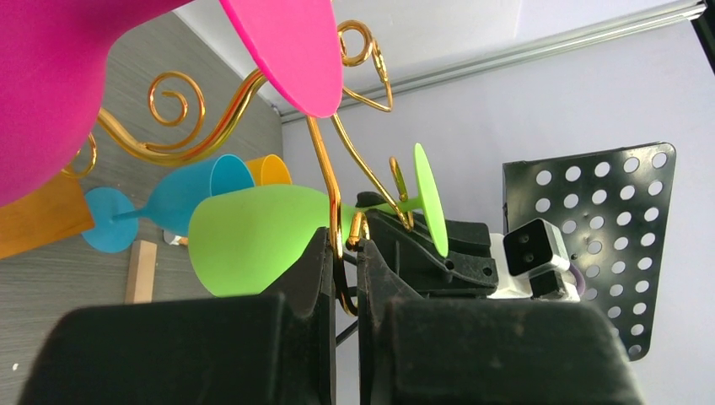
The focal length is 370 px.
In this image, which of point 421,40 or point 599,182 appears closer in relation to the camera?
point 599,182

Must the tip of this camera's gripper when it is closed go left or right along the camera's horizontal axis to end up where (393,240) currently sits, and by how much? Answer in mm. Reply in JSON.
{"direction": "right", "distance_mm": 28}

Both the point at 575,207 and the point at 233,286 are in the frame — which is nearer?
the point at 233,286

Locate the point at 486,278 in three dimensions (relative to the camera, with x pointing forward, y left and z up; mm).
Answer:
(272, -97, -56)

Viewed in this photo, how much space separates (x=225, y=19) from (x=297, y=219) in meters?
0.570

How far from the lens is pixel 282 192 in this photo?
264 millimetres

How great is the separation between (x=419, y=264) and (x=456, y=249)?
0.123ft

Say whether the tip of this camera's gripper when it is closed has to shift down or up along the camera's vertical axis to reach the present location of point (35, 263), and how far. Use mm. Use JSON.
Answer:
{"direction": "down", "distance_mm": 37}

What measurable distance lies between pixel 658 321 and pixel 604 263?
0.666 feet

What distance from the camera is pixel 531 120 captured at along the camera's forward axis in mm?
802

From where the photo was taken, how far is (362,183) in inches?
34.33

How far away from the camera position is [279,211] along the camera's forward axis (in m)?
0.252

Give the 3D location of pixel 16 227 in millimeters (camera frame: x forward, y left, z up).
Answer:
(304, 287, -20)

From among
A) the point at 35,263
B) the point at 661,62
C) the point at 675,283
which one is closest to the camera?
the point at 35,263

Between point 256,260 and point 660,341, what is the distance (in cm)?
76.5

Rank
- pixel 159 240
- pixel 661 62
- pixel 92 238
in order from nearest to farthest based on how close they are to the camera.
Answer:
pixel 92 238 → pixel 159 240 → pixel 661 62

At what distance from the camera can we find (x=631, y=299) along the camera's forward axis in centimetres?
60.8

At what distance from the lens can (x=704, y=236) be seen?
66.5 centimetres

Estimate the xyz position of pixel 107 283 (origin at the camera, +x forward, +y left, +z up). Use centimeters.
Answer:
(39.2, 27.2, -8.7)

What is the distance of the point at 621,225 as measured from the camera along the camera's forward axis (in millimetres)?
561

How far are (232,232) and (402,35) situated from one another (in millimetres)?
644

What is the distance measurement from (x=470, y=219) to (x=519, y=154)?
0.178m

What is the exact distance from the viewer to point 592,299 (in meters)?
0.604

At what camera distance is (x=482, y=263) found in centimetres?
27.9

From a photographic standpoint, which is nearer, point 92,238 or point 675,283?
point 92,238

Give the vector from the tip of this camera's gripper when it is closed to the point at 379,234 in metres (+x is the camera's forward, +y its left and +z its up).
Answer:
(0.102, -0.018, -0.003)

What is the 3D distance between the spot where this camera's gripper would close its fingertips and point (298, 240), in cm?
10.7
